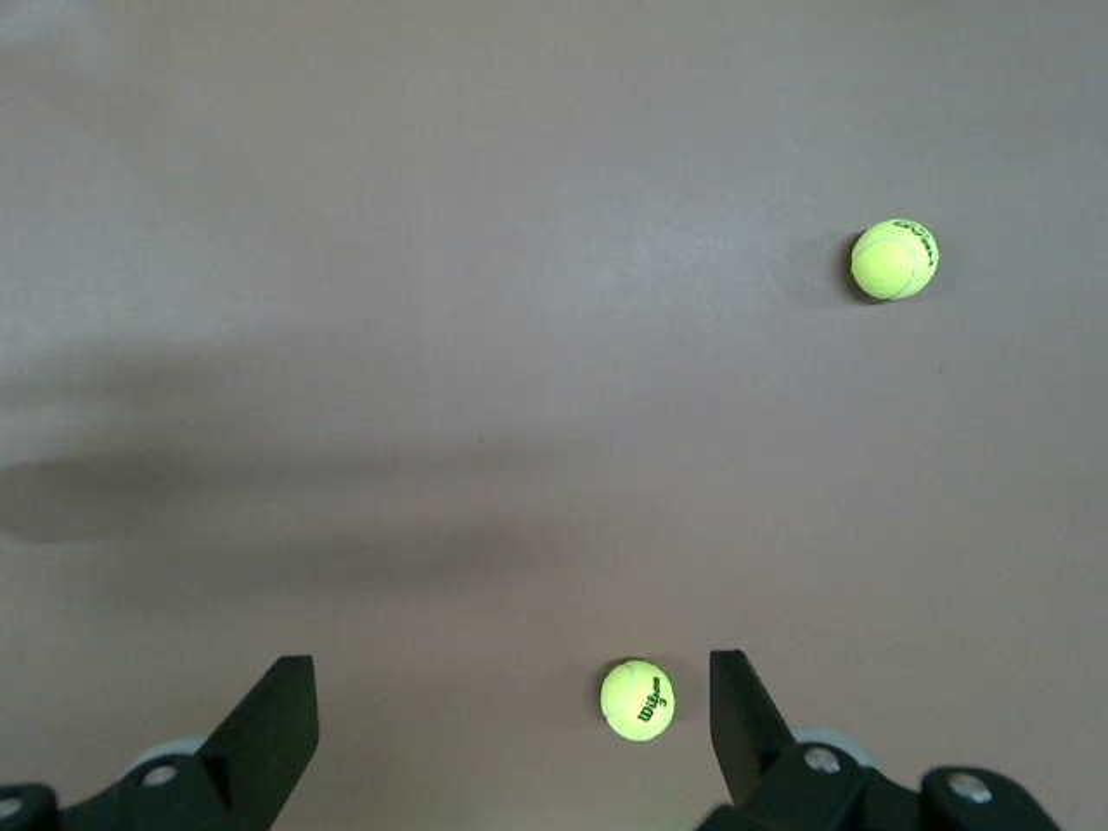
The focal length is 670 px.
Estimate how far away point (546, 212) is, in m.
0.603
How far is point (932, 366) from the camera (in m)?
0.612
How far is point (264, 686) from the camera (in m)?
0.150
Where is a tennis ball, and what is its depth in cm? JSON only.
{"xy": [894, 258], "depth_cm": 54.8}
